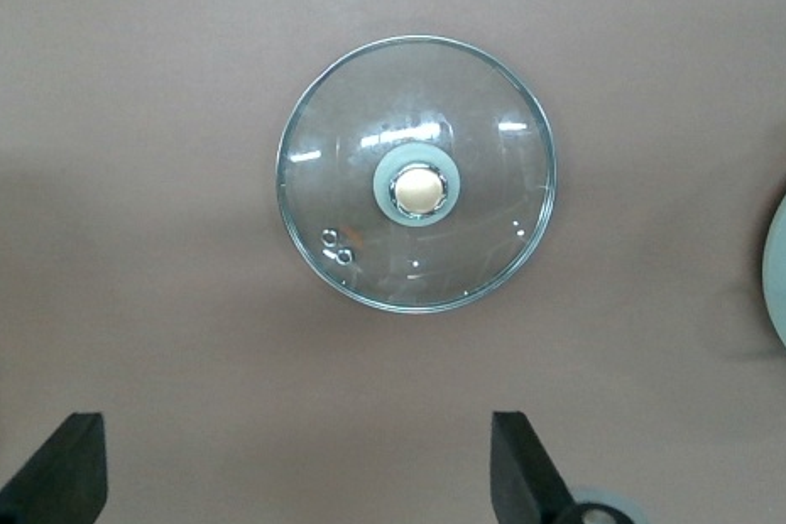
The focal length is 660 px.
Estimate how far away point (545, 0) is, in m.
0.535
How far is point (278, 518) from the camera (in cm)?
60.9
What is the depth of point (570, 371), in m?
0.578
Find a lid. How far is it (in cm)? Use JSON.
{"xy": [416, 156], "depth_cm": 54.5}
